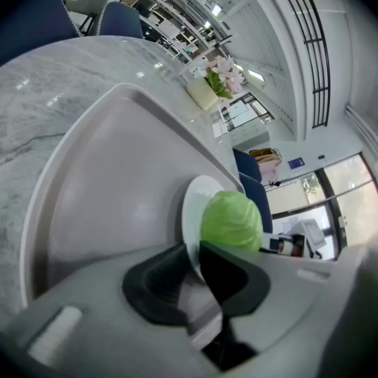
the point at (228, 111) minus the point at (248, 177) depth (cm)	411
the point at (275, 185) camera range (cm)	265
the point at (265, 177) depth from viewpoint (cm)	313
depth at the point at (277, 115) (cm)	330
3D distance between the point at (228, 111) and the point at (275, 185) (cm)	422
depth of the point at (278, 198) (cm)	296
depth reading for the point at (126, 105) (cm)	10
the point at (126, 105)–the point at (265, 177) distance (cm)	393
